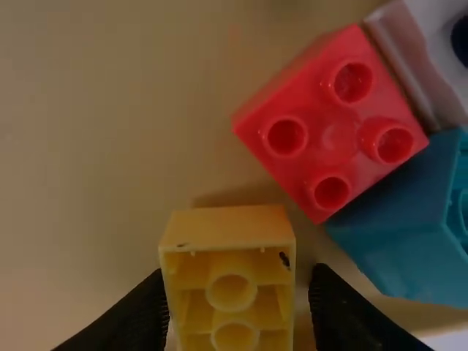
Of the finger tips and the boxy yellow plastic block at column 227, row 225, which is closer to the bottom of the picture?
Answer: the finger tips
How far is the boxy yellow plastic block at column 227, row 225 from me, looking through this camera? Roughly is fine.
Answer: 7 centimeters
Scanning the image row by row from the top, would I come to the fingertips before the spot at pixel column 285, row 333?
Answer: yes
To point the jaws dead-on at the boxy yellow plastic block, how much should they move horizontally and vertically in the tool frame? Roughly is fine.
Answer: 0 centimeters left; 3 centimeters up
